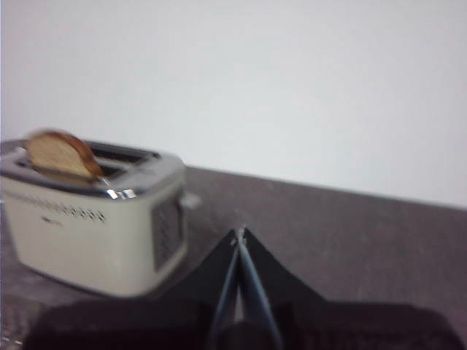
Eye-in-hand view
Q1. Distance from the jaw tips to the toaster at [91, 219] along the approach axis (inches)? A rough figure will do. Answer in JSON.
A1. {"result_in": 10}

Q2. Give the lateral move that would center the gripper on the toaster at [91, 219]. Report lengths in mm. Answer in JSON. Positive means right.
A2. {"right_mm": -178}

